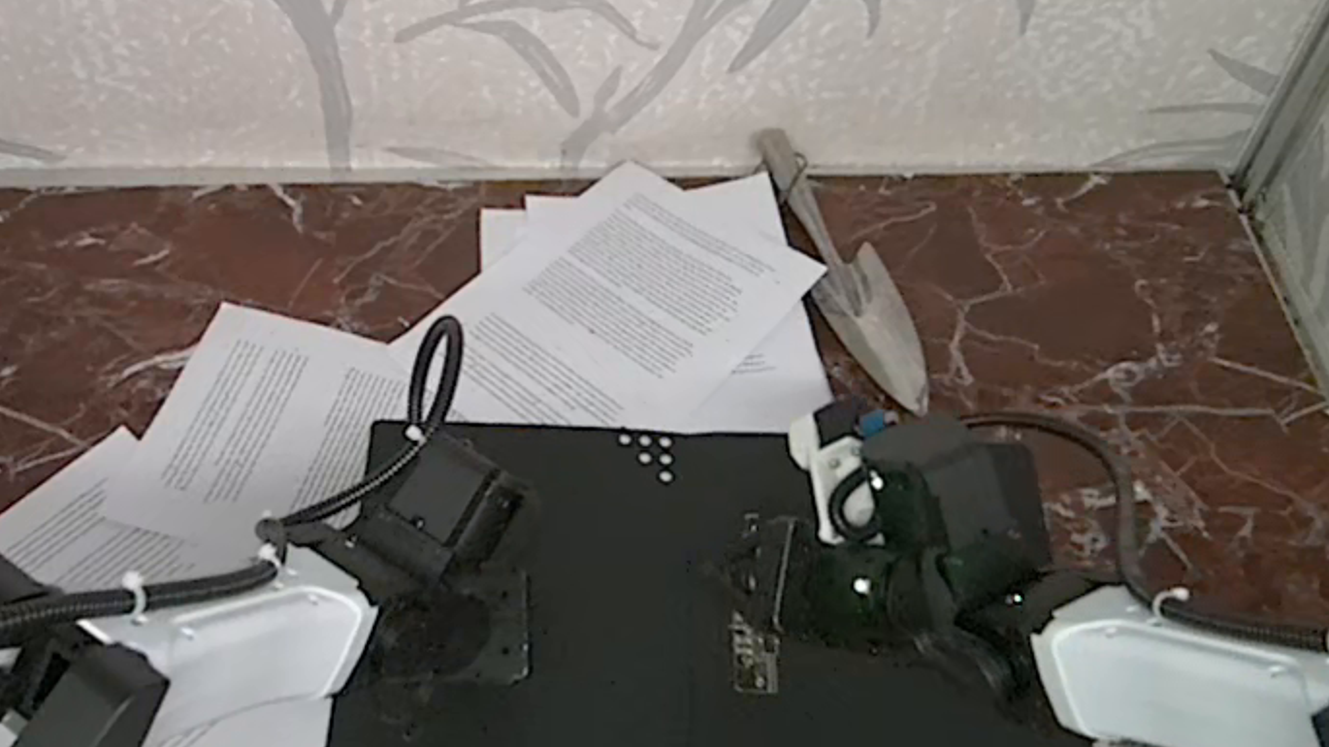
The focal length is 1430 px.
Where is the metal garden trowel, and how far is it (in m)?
(854, 284), 1.161 m
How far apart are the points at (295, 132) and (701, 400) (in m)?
0.43
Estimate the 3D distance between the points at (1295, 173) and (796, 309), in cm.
47.7
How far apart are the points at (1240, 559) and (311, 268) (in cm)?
73.4
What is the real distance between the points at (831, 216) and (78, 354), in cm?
62.2
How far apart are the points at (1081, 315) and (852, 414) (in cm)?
38.4
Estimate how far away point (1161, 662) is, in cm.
60.2
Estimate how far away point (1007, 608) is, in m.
0.71
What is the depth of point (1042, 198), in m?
1.23
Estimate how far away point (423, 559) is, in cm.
74.6
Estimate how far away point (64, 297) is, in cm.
115.7
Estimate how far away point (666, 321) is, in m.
1.14
